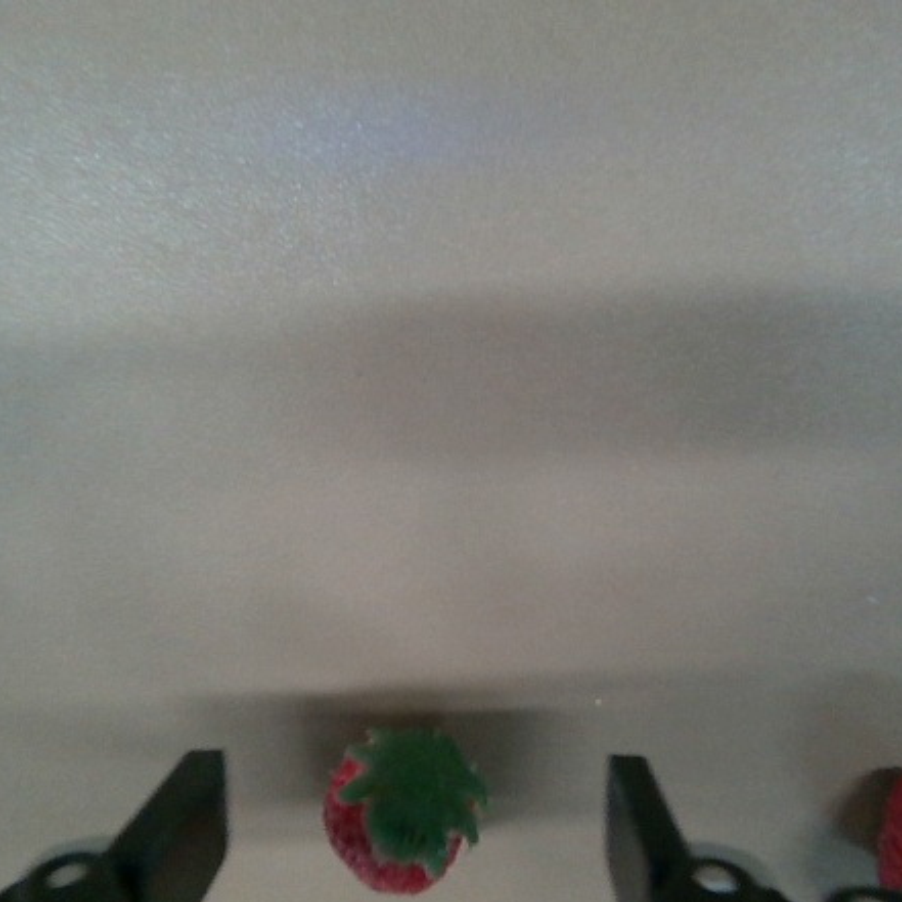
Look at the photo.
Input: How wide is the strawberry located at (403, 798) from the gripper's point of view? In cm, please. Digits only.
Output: 3.0
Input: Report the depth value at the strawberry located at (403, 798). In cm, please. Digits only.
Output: 15.2
